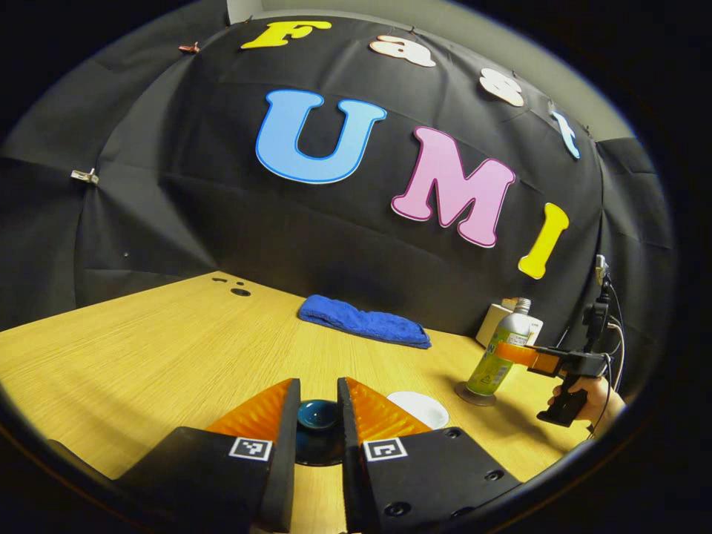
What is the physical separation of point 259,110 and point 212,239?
48.4 centimetres

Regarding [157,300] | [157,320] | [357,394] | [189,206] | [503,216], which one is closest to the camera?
[357,394]

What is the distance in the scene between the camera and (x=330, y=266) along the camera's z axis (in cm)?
70.4

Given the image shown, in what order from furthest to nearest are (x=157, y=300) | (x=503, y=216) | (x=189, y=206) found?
(x=503, y=216) > (x=189, y=206) > (x=157, y=300)

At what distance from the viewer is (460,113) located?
593 mm

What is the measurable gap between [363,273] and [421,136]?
513 millimetres

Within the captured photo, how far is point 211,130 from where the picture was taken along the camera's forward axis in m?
0.509

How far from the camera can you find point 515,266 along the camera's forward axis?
73.2 centimetres

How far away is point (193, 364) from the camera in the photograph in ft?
0.713

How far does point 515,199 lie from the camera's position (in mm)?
669

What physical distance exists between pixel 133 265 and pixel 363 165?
770mm

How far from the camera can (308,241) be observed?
2.225 feet

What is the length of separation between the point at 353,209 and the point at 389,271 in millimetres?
233

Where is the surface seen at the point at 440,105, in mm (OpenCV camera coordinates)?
(307, -605, 584)

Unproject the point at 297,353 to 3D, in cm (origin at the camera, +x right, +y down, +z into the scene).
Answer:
(-9.5, 16.3, 36.7)

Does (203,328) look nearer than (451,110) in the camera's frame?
Yes

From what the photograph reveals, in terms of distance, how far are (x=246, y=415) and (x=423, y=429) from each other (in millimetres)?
75

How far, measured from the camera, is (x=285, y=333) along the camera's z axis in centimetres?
43.5

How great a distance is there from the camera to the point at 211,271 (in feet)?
2.264

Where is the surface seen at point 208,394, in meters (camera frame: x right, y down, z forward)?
(-0.147, 0.151, 0.180)

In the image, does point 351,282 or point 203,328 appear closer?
point 203,328

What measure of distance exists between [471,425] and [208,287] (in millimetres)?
665
